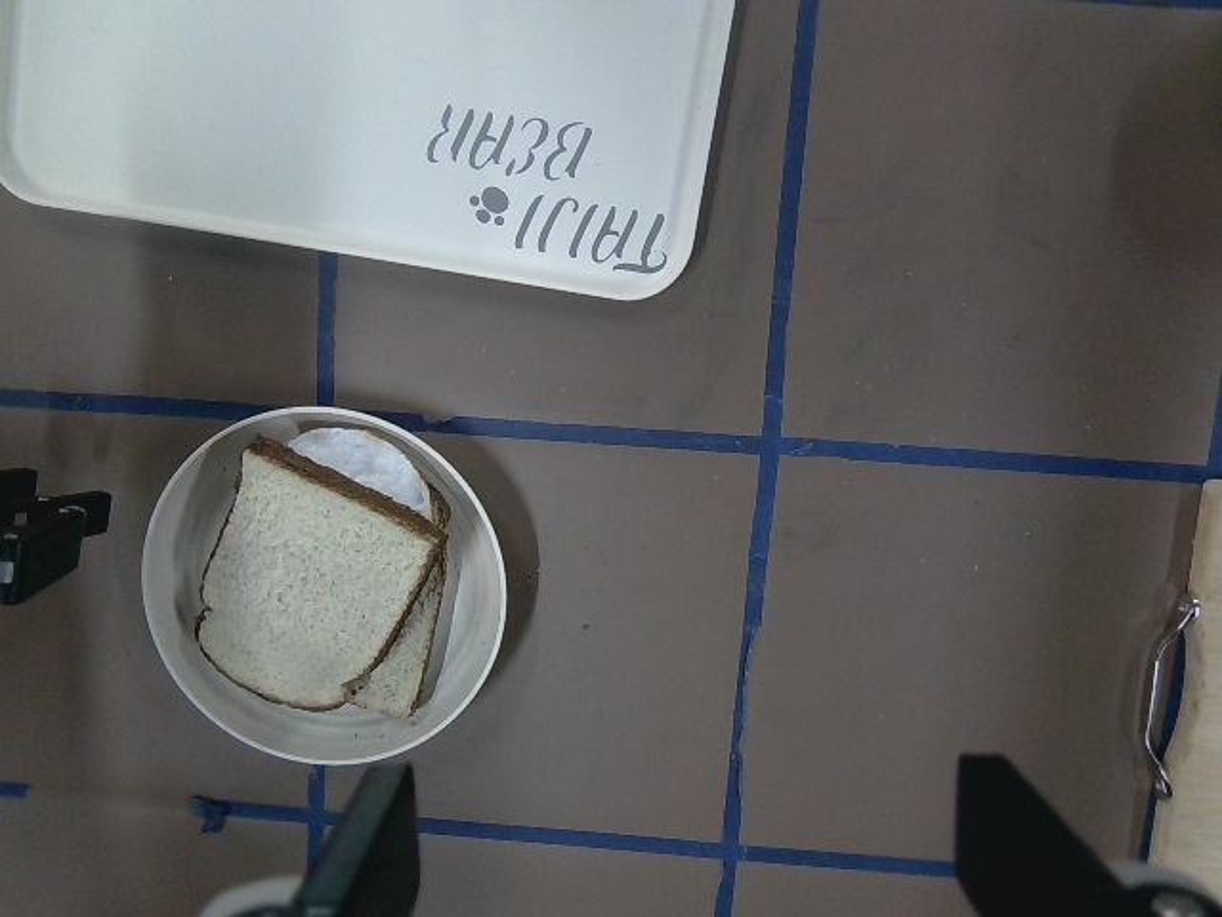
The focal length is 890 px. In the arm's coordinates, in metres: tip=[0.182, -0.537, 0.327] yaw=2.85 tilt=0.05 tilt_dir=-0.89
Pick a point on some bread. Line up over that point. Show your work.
Bread: at (319, 564)
Where the gripper would land: (665, 514)
Error right in the picture ≈ -0.179 m
Error up in the picture ≈ -0.017 m
Picture right, in the arm's axes = (cos(yaw), sin(yaw)) = (cos(2.85), sin(2.85)) = (-0.958, 0.287)
Picture up, in the arm's axes = (-sin(yaw), cos(yaw)) = (-0.287, -0.958)
Move = error right · picture right + error up · picture up = -0.179 · (-0.958, 0.287) + (-0.017) · (-0.287, -0.958) = (0.176, -0.035) m
New position = tip + move = (0.182, -0.537) + (0.176, -0.035) = (0.358, -0.572) m
Distance to move = √(0.176² + (-0.035)²) = 0.179 m
Already lined up (within 0.02 m)? 0.179 ≥ 0.02, so no
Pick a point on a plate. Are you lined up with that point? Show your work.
Plate: at (197, 497)
Where the gripper would land: (665, 514)
Error right in the picture ≈ -0.256 m
Error up in the picture ≈ 0.016 m
Picture right, in the arm's axes = (cos(yaw), sin(yaw)) = (cos(2.85), sin(2.85)) = (-0.958, 0.287)
Picture up, in the arm's axes = (-sin(yaw), cos(yaw)) = (-0.287, -0.958)
Move = error right · picture right + error up · picture up = -0.256 · (-0.958, 0.287) + 0.016 · (-0.287, -0.958) = (0.241, -0.089) m
New position = tip + move = (0.182, -0.537) + (0.241, -0.089) = (0.423, -0.626) m
Distance to move = √(0.241² + (-0.089)²) = 0.257 m
Lined up (within 0.02 m)? 0.257 ≥ 0.02, so no
